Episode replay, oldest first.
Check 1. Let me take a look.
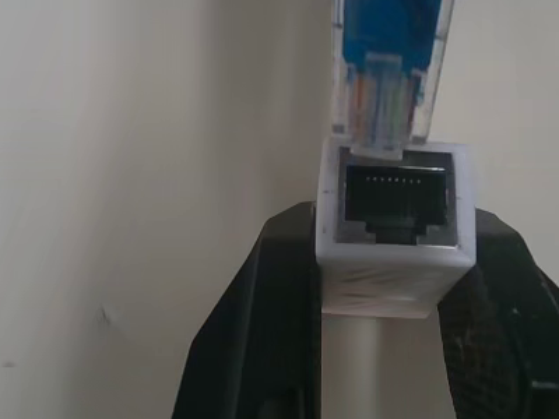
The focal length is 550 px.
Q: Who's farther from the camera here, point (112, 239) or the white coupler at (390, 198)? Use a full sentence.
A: Of point (112, 239) and the white coupler at (390, 198), the more distant from the viewpoint is point (112, 239).
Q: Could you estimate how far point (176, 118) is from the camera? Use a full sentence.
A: Point (176, 118) lies at roughly 10.9 cm from the camera.
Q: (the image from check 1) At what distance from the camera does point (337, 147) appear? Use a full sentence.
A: From where the picture was taken, point (337, 147) is about 7.6 cm away.
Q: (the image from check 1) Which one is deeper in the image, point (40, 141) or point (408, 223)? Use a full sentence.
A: Comparing point (408, 223) with point (40, 141), the object at greater depth is point (40, 141).
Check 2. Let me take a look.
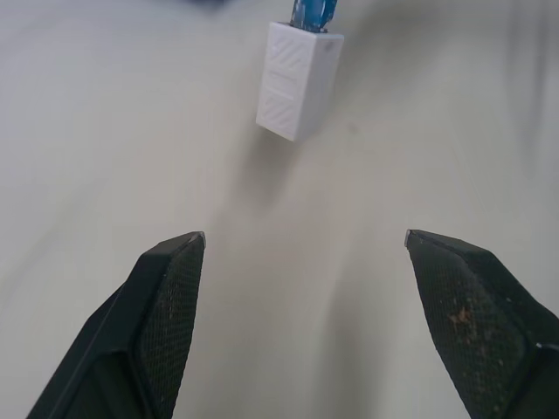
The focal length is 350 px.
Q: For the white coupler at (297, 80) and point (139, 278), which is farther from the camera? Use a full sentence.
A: Given the white coupler at (297, 80) and point (139, 278), the farther one from the lens is the white coupler at (297, 80).
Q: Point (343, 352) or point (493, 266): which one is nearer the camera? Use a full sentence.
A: Weighing point (343, 352) against point (493, 266) for camera distance, the nearer is point (493, 266).
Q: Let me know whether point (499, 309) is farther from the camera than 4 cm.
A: Yes
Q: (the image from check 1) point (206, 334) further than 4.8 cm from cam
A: Yes
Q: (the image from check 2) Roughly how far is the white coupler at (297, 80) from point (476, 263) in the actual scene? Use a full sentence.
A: The direct distance between the white coupler at (297, 80) and point (476, 263) works out to 9.1 cm.
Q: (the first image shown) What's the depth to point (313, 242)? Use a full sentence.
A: The scene depth at point (313, 242) is 7.8 cm.
